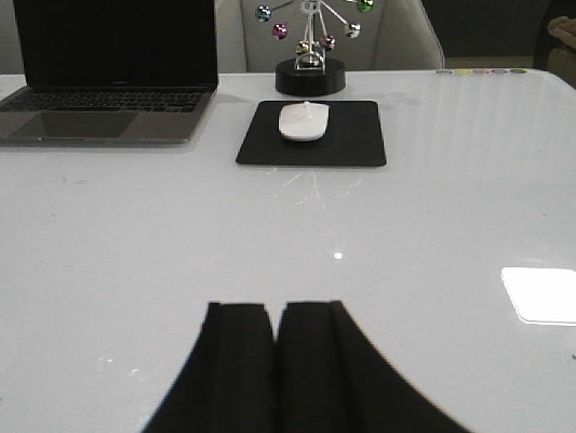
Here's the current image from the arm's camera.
Give me the depth of point [138, 132]. (Unit: cm) Roughly is fine.
I'd estimate 64 cm.
Measure point [463, 71] to point [239, 125], straight line. (Unit: cm) Roughly is fine.
40 cm or so.
quick check: point [556, 300] or point [492, 409] closer to cam?
Pretty sure it's point [492, 409].
Is point [380, 291] further away from the camera than point [239, 125]? True or false?
false
